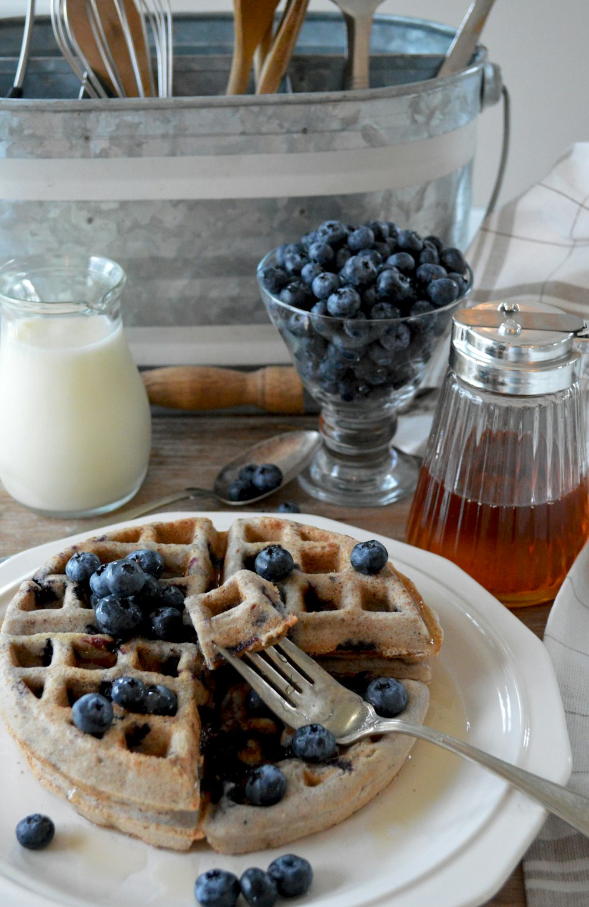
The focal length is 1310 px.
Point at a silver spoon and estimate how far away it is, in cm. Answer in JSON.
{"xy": [258, 454], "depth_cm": 68.5}
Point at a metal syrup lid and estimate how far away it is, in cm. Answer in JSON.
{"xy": [516, 348], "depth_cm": 53.6}
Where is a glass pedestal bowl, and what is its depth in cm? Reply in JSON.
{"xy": [360, 393], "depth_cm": 64.0}
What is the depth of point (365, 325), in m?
0.600
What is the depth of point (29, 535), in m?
0.643
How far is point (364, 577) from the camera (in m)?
0.544
